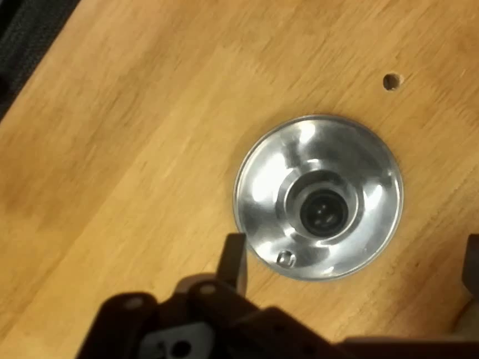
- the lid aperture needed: 94 millimeters
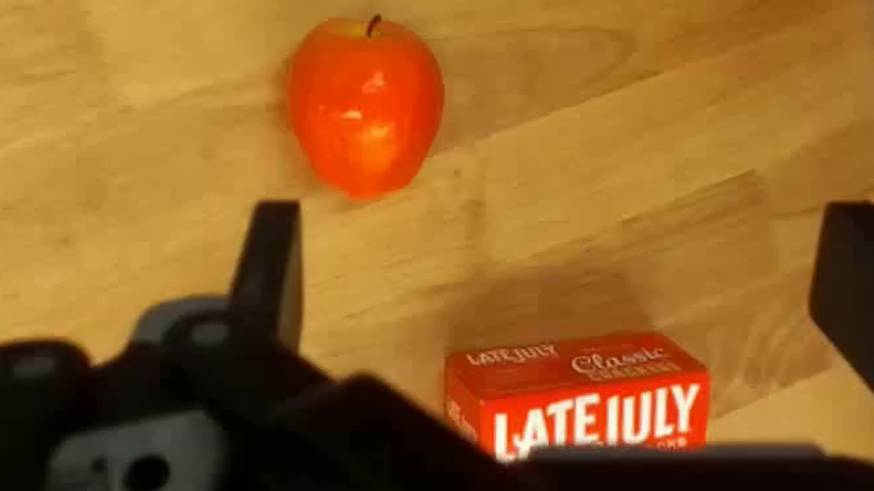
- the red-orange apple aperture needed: 80 millimeters
